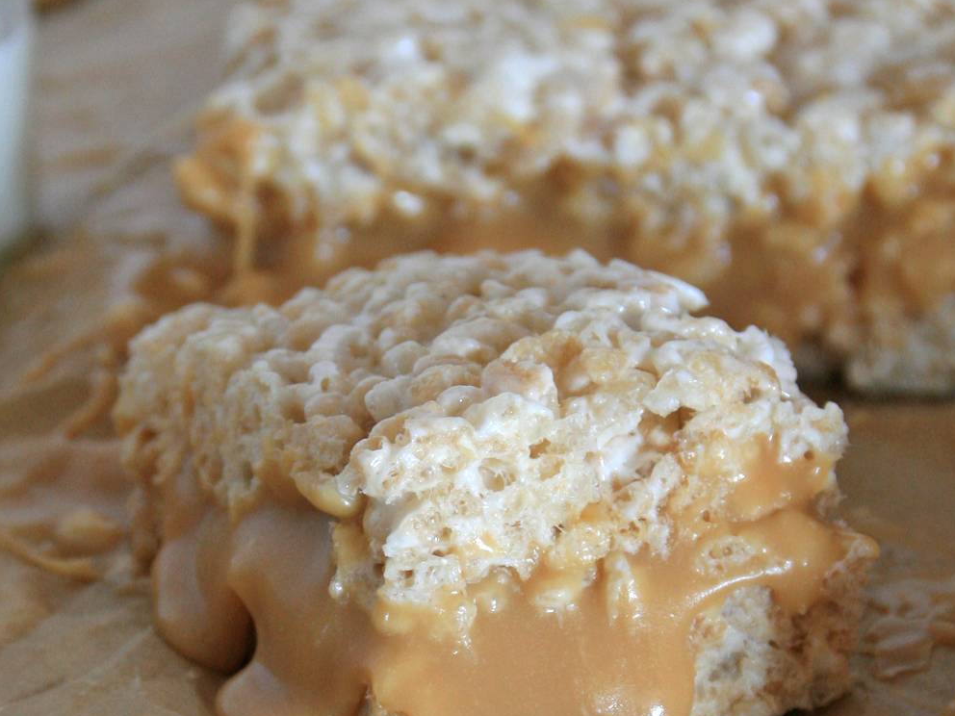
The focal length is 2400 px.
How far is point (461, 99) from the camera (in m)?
0.311
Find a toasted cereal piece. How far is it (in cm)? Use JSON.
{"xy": [492, 524], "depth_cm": 23.7}
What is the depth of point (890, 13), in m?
0.321
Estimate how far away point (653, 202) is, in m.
0.310
